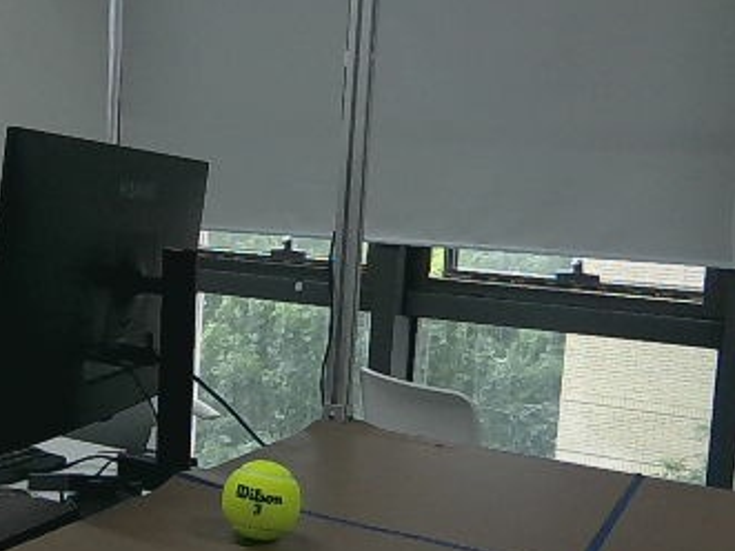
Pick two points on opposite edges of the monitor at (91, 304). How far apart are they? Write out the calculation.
Actual size ≈ 31.2 cm
Edge pixels: (81, 429), (104, 145)
Size in the image = √((104 − 81)² + (429 − 145)²) = 285 px
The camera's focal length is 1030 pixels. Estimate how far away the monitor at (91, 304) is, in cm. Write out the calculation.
Depth = focal length × actual size / size in the image = 1030 × 31.2 / 285 = 112.8 cm
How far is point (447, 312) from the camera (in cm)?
278.8
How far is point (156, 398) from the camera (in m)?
1.27
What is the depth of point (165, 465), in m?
1.18
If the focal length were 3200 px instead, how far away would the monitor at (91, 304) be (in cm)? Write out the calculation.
Depth = focal length × actual size / size in the image = 3200 × 31.2 / 285 = 350.3 cm
